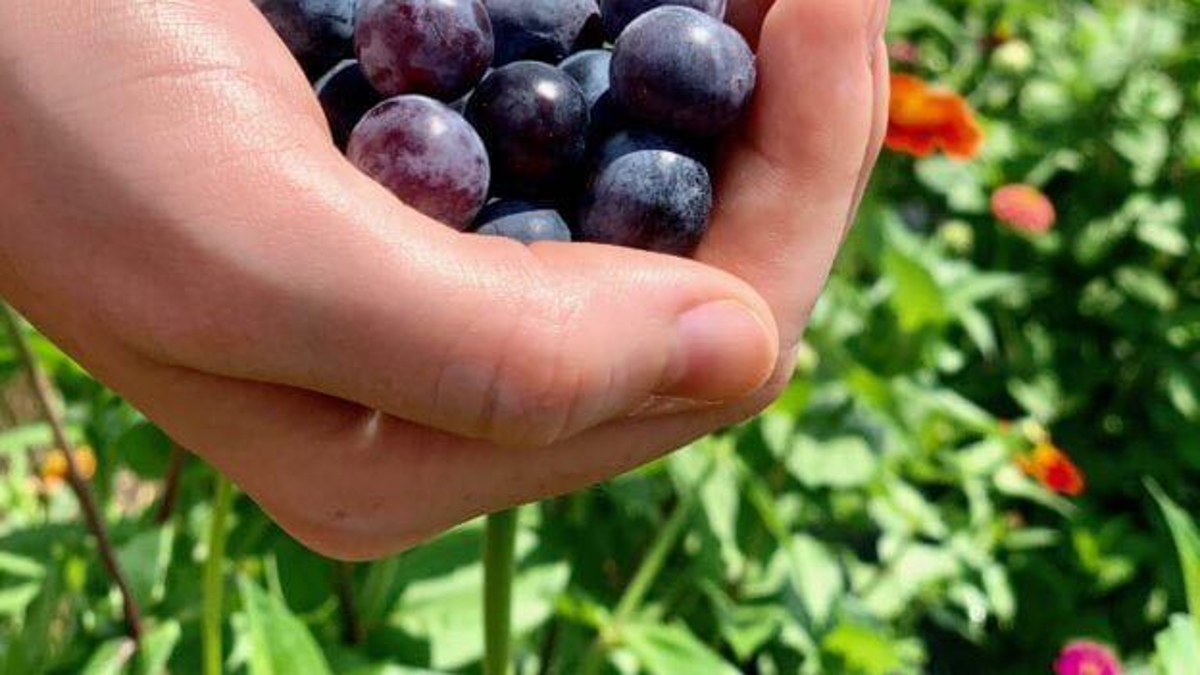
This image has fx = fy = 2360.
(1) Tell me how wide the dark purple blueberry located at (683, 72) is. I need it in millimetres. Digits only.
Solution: 16
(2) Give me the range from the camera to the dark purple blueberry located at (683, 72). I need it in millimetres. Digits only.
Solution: 296
